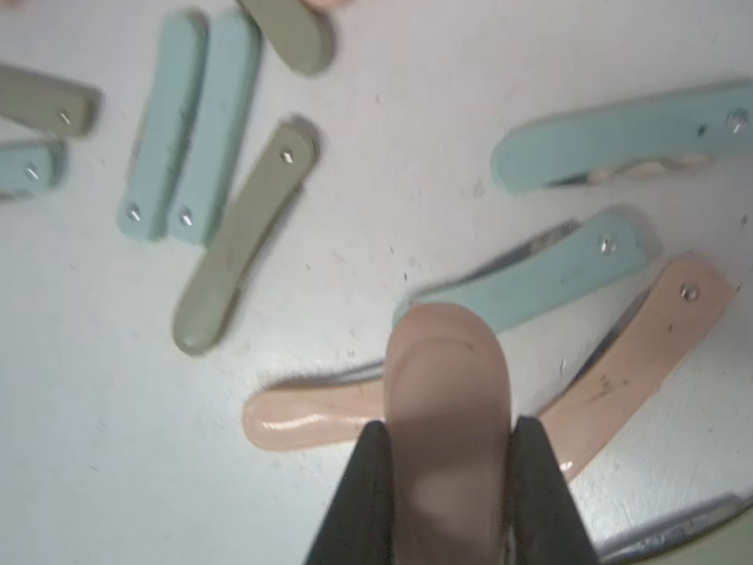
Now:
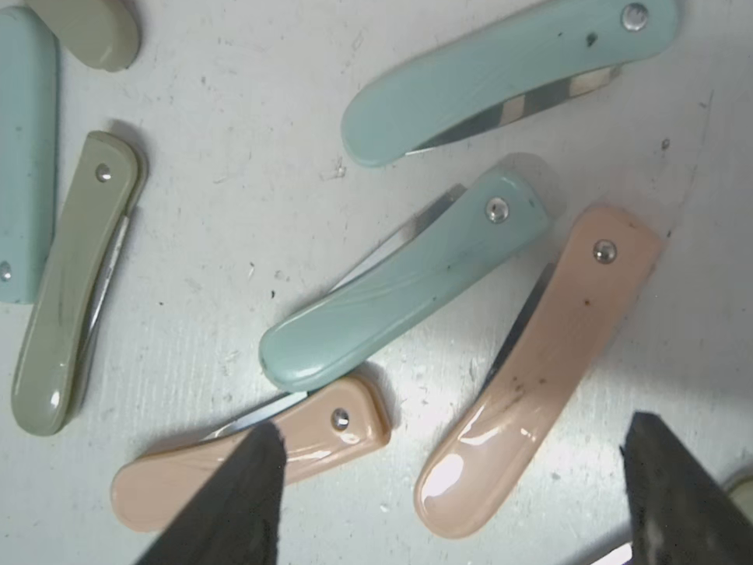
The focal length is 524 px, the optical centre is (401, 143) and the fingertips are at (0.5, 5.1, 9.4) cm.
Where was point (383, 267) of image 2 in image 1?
[508, 272]
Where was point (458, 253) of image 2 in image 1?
[571, 271]
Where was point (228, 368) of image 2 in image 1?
[356, 330]
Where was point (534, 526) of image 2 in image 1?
[595, 502]
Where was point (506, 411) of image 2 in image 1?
[592, 402]
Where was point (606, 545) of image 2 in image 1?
[651, 528]
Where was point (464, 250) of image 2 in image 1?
[576, 270]
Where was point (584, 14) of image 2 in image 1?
[699, 110]
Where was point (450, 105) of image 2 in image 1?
[582, 157]
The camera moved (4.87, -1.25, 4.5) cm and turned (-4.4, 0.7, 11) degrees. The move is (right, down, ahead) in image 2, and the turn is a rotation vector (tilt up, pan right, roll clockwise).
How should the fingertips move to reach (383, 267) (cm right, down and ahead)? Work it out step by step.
In image 1: (508, 272)
Lens distortion: small
With the camera's turn undone = (508, 272) rotated by (4.4, -0.7, -11) degrees = (518, 208)
Shift in x = 518 - 383 = 135 px
Pixels from centre = 518 - 401 = 117 px
Depth = (focal length * move right - pixels from centre * move ahead) / shift = (524 * 4.87 - 117 * 4.5) / 135 = (2551.88 - 526.5) / 135 = 2025.38 / 135 = 15.0 cm
Right of the camera ≈ -0.5 cm
Down from the camera ≈ 3.3 cm
Offset = (right, down, depth) - fingertips = (-0.5, 3.3, 15.0) - (0.5, 5.1, 9.4) = (-1.0, -1.8, 5.6) cm
Is that point where the fingertips would close? no
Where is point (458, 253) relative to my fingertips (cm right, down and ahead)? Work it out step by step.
In image 1: (571, 271)
Lens distortion: small
With the camera's turn undone = (571, 271) rotated by (4.4, -0.7, -11) degrees = (579, 196)
Shift in x = 579 - 458 = 121 px
Pixels from centre = 579 - 401 = 178 px
Depth = (focal length * move right - pixels from centre * move ahead) / shift = (524 * 4.87 - 178 * 4.5) / 121 = (2551.88 - 801) / 121 = 1750.88 / 121 = 14.5 cm
Right of the camera ≈ 1.6 cm
Down from the camera ≈ 2.8 cm
Offset = (right, down, depth) - fingertips = (1.6, 2.8, 14.5) - (0.5, 5.1, 9.4) = (1.1, -2.3, 5.1) cm
Is that point where the fingertips would close? no
